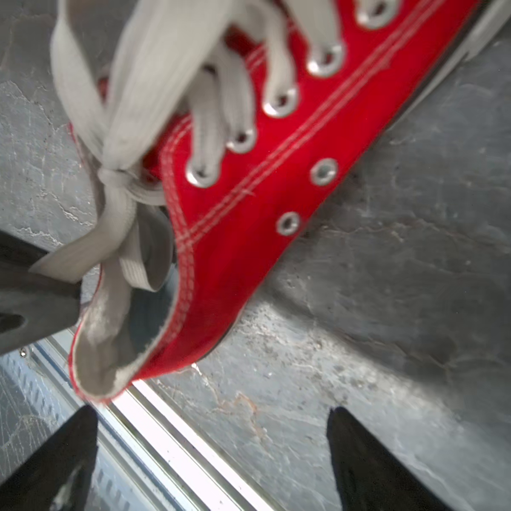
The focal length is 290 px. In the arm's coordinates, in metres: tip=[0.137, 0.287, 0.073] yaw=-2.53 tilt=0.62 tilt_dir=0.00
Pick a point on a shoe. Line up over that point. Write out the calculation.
Shoe: pixel (244, 96)
Spot straight below the gripper: (281, 344)
Gap right in the image ≈ 0.010 m (as if seen from straight overhead; perspective puts the point's pixel left of the landing spot)
Gap up in the image ≈ 0.092 m
Image right, in the arm's axes = (cos(yaw), sin(yaw)) = (cos(-2.53), sin(-2.53)) = (-0.819, -0.574)
Image up, in the arm's axes = (-sin(yaw), cos(yaw)) = (0.574, -0.819)
Move = gap right × image right + gap up × image up = 0.010 × (-0.819, -0.574) + 0.092 × (0.574, -0.819) = (0.045, -0.081) m
Target = tip + move = (0.137, 0.287) + (0.045, -0.081) = (0.182, 0.206) m
Distance to move = √(0.045² + (-0.081)²) = 0.093 m
Lined up to begin with (within 0.02 m)? 0.093 ≥ 0.02, so no
